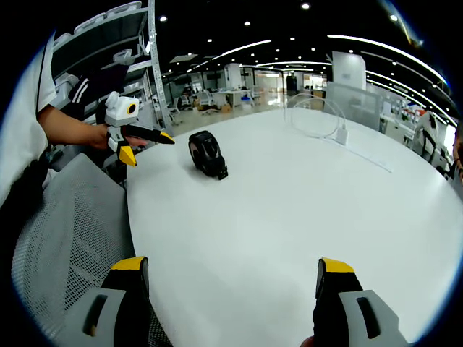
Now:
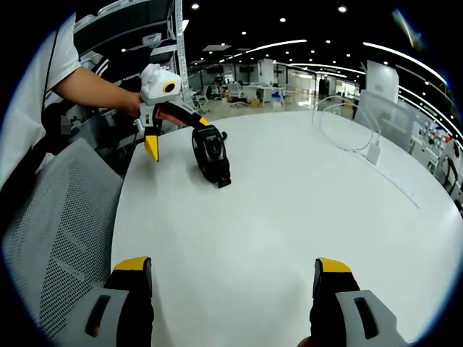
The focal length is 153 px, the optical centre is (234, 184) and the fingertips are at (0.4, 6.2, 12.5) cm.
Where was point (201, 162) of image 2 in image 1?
[200, 161]
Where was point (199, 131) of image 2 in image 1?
[197, 136]
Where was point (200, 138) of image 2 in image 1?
[199, 141]
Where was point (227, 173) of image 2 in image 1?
[224, 167]
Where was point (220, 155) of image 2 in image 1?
[216, 154]
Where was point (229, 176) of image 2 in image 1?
[226, 169]
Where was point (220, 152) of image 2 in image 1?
[216, 151]
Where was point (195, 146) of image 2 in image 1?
[194, 149]
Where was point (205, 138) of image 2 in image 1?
[203, 141]
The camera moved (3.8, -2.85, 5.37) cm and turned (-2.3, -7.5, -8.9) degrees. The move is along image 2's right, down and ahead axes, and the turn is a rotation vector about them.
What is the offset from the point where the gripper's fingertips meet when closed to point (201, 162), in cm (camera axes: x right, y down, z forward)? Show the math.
In image 1: (200, 161)
Lens distortion: small
Without the rotation = (200, 161) rotated by (2.3, 7.5, 8.9) degrees = (225, 152)
Parallax in x = 225 - 201 = 24 px
Pixels from centre = 225 - 234 = -9 px
Depth = (focal length * move right - pixels from centre * move ahead) / parallax = (153 * 3.8 - (-9) * 5.37) / 24 = (581.4 - (-48.33)) / 24 = 629.73 / 24 = 26.2 cm
Right of the camera = (x - centre x) * depth / focal length = (201 - 234) * 26.2 / 153 = -5.7 cm
Down from the camera = (y - centre y) * depth / focal length = (162 - 184) * 26.2 / 153 = -3.8 cm
From the fingertips = (right, down, depth) - fingertips = (-5.7, -3.8, 26.2) - (0.4, 6.2, 12.5) = (-6.1, -10.0, 13.7) cm
Between the fingers? no
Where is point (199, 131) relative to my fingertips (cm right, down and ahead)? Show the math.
In image 1: (197, 136)
Lens distortion: small
Without the rotation = (197, 136) rotated by (2.3, 7.5, 8.9) degrees = (225, 127)
Parallax in x = 225 - 199 = 26 px
Pixels from centre = 225 - 234 = -9 px
Depth = (focal length * move right - pixels from centre * move ahead) / parallax = (153 * 3.8 - (-9) * 5.37) / 26 = (581.4 - (-48.33)) / 26 = 629.73 / 26 = 24.2 cm
Right of the camera ≈ -5.8 cm
Down from the camera ≈ -8.7 cm
From the fingertips = (right, down, depth) - fingertips = (-5.8, -8.7, 24.2) - (0.4, 6.2, 12.5) = (-6.2, -14.9, 11.7) cm
Between the fingers? no
